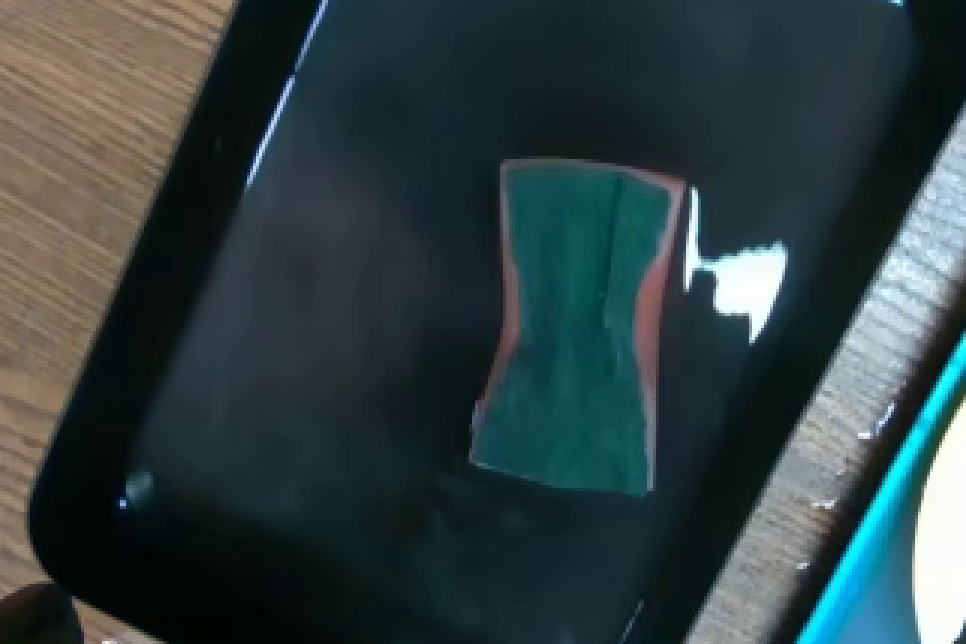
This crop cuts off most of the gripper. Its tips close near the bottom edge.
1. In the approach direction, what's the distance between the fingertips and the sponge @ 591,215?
7.1 in in the pointing direction.
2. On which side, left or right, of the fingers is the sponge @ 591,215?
From what I can see, right.
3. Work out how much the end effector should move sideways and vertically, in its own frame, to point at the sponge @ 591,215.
Shift 0.7 in right and 1.0 in down.
